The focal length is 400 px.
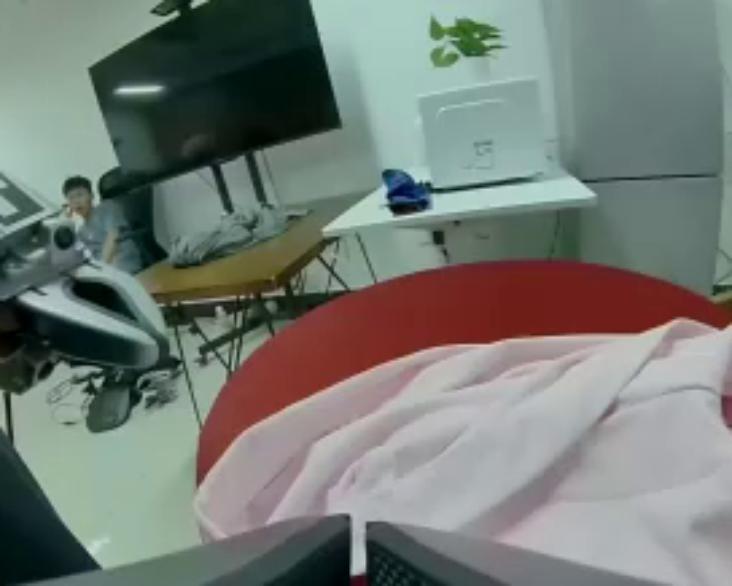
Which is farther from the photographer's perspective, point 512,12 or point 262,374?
point 512,12

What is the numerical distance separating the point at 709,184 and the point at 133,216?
2929mm

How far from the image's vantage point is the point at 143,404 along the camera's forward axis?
2.125 metres

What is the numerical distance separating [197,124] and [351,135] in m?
0.733

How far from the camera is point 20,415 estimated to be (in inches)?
89.54

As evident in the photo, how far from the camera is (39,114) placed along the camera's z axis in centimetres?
243.6

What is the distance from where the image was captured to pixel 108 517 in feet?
4.608

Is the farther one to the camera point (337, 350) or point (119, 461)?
point (119, 461)

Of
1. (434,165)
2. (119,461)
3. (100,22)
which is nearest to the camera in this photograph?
(434,165)

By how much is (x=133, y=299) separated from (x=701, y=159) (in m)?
1.572

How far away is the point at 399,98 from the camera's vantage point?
5.994 feet

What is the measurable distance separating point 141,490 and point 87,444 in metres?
0.638

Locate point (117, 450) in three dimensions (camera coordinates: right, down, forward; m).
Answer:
(-1.279, 0.788, 1.797)

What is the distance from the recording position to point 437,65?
112.4cm

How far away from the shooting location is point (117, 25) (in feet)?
6.662

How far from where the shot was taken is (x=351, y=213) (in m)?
1.017

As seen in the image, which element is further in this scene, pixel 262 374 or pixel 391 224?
pixel 391 224

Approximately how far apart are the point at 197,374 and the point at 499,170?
2.042 m

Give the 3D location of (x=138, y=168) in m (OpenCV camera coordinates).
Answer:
(-1.170, -0.660, 1.917)

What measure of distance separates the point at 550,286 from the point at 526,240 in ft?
3.726

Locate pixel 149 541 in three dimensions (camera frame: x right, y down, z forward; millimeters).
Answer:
(-833, 937, 1278)

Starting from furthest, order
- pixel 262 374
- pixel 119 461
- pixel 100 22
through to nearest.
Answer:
pixel 100 22 > pixel 119 461 > pixel 262 374

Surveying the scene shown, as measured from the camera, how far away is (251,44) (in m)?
1.543
